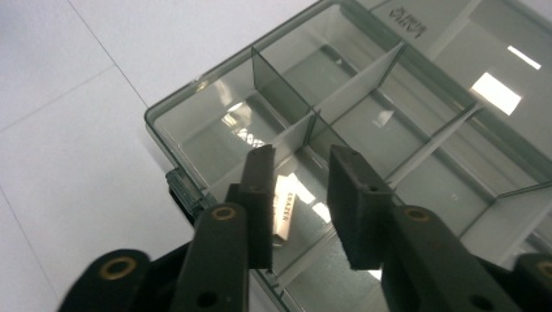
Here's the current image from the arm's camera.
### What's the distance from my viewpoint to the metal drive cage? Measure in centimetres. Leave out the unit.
not visible

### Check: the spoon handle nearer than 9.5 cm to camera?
no spoon handle visible

